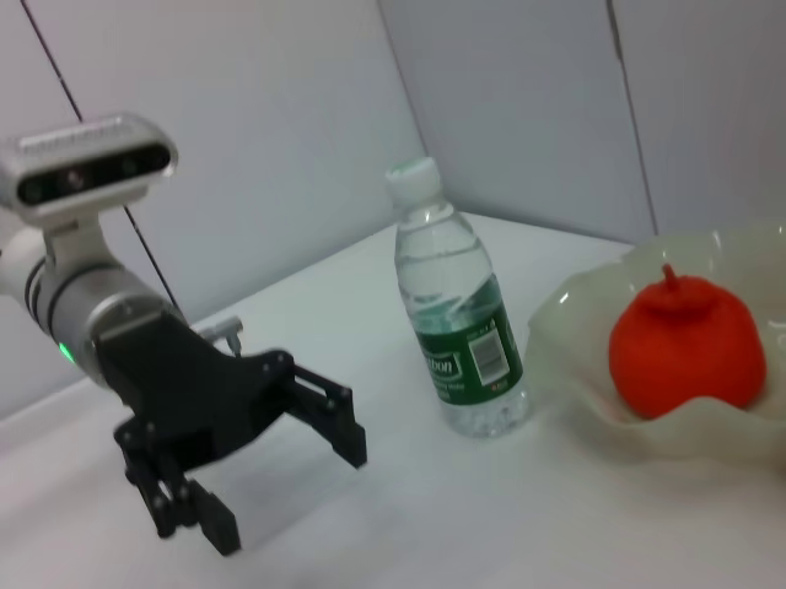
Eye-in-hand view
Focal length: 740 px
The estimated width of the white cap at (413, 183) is 0.03 metres.
